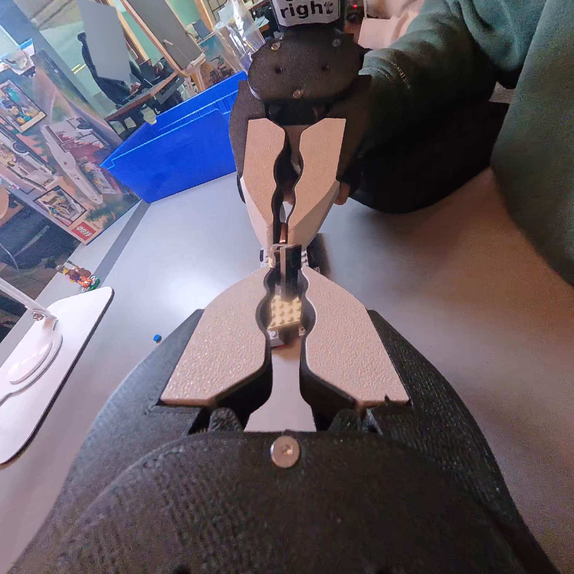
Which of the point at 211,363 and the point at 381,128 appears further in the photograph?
the point at 381,128

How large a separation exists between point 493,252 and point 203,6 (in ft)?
24.514

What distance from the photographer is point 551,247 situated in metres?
0.166

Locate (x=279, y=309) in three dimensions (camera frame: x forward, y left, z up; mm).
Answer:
(206, 6, -20)

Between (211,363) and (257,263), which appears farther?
(257,263)

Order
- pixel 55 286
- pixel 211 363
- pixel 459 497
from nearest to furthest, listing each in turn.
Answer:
pixel 459 497, pixel 211 363, pixel 55 286

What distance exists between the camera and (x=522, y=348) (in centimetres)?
14.6

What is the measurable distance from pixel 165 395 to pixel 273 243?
0.106 m

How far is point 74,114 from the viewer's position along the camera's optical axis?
461 mm

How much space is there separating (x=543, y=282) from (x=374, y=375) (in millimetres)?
176

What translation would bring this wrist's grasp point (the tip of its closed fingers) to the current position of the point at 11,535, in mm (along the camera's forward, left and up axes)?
(53, 226, -213)

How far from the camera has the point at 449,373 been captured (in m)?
0.153

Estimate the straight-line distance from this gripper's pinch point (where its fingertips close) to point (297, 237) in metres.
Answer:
0.023

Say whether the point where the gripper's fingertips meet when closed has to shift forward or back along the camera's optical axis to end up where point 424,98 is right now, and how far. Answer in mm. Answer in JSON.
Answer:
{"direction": "forward", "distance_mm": 111}

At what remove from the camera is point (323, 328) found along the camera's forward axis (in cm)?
8.6

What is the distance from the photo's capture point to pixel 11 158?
1.388ft

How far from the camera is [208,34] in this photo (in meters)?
4.716

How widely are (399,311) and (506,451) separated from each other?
95 mm

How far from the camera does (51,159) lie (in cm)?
45.7

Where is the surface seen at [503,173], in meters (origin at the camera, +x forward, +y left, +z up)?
(0.205, -0.184, 0.097)

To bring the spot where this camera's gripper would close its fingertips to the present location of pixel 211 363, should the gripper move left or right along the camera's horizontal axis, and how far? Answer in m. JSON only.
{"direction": "left", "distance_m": 0.023}

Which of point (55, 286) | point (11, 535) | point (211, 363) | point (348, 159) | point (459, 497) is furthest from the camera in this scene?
point (55, 286)

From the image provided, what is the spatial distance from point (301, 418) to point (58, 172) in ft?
2.066

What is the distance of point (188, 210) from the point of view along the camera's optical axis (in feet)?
1.457

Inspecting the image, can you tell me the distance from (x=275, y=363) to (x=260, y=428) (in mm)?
48

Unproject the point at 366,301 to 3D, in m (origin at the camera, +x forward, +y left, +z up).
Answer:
(0.203, -0.067, -0.012)

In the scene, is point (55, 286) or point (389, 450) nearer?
point (389, 450)
